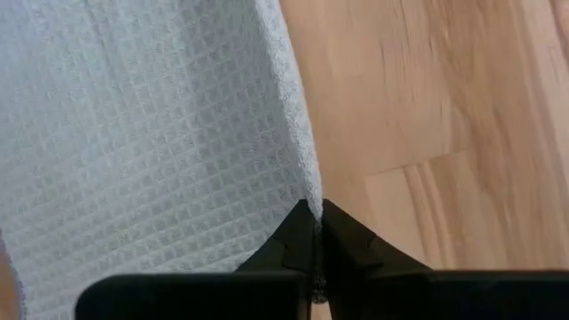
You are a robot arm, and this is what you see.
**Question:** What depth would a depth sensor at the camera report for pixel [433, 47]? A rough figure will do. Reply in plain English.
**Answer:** In camera coordinates, pixel [433, 47] has a depth of 12cm.

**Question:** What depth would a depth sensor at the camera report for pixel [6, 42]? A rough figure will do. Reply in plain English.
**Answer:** In camera coordinates, pixel [6, 42] has a depth of 14cm.

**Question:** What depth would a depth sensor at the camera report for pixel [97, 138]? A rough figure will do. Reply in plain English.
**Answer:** In camera coordinates, pixel [97, 138] has a depth of 14cm.

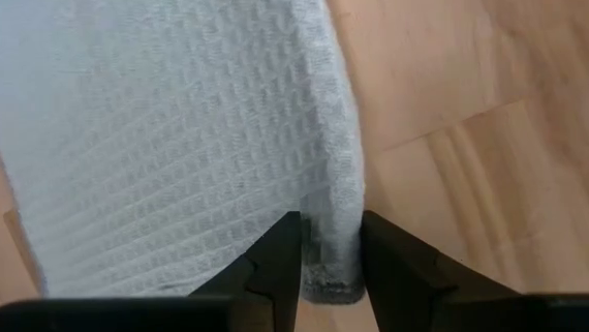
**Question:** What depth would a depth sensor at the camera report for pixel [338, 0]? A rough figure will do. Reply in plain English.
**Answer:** In camera coordinates, pixel [338, 0] has a depth of 10cm.

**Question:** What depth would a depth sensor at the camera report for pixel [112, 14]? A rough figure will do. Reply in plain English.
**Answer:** In camera coordinates, pixel [112, 14] has a depth of 14cm.

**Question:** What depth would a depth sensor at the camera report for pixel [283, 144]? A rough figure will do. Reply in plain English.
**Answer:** In camera coordinates, pixel [283, 144] has a depth of 12cm.

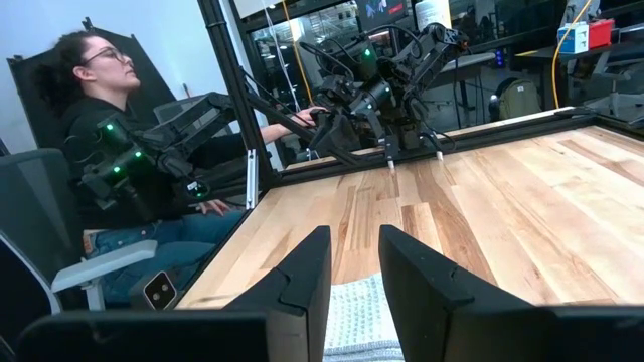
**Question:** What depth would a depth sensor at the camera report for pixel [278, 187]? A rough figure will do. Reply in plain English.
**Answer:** In camera coordinates, pixel [278, 187] has a depth of 82cm.

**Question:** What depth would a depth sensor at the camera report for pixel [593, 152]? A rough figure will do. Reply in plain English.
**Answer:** In camera coordinates, pixel [593, 152] has a depth of 56cm.

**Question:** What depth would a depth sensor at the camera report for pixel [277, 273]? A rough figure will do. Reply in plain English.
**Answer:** In camera coordinates, pixel [277, 273] has a depth of 7cm.

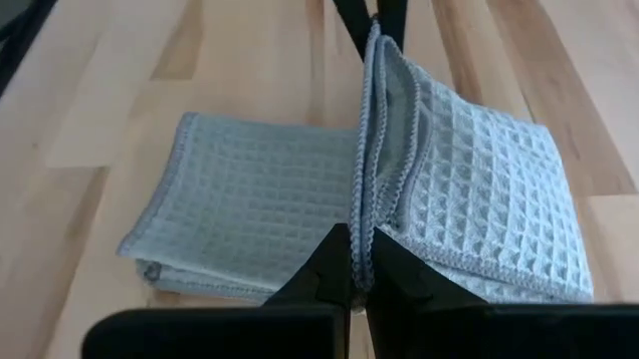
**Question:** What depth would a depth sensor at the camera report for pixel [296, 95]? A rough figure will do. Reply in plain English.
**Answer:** In camera coordinates, pixel [296, 95] has a depth of 23cm.

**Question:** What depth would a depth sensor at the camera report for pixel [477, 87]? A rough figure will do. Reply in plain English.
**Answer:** In camera coordinates, pixel [477, 87] has a depth of 24cm.

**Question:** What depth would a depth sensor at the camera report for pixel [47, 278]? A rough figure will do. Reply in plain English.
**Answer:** In camera coordinates, pixel [47, 278] has a depth of 19cm.

